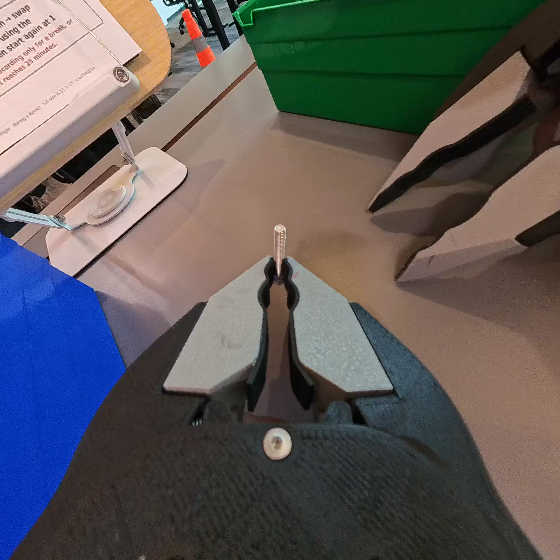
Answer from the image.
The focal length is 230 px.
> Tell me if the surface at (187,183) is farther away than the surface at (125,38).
Yes.
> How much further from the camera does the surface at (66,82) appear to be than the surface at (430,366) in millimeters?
67 millimeters.
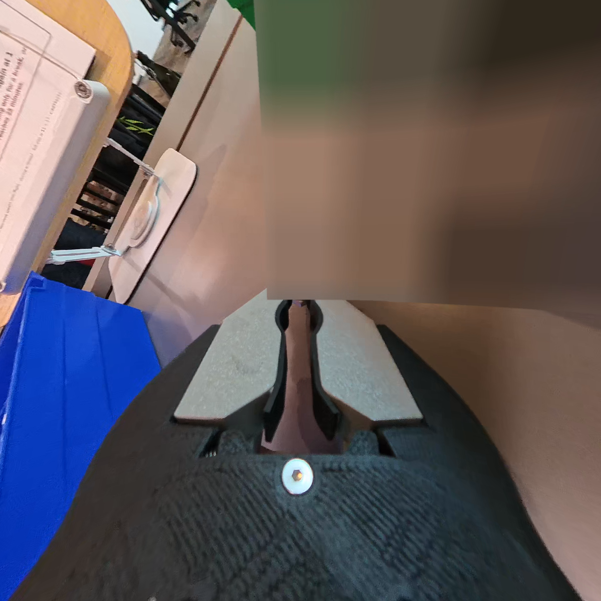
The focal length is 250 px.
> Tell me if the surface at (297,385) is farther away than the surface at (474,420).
Yes.
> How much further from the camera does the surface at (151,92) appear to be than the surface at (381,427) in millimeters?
3488 millimeters.
